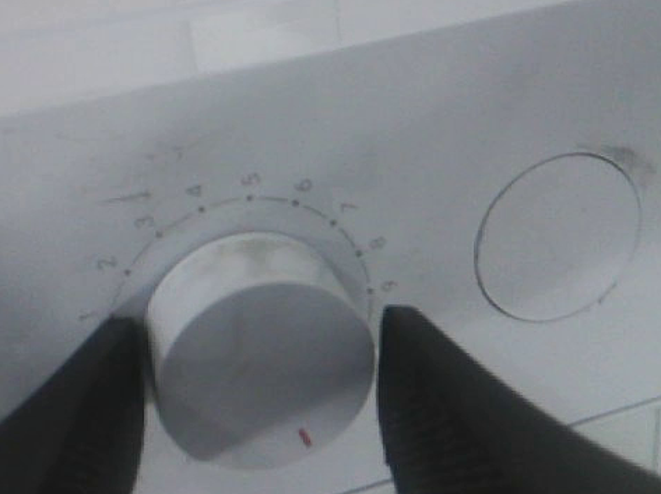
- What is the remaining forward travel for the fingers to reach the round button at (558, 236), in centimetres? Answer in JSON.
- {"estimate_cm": 1.9}
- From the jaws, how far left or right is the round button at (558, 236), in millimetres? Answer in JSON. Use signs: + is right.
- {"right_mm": 60}
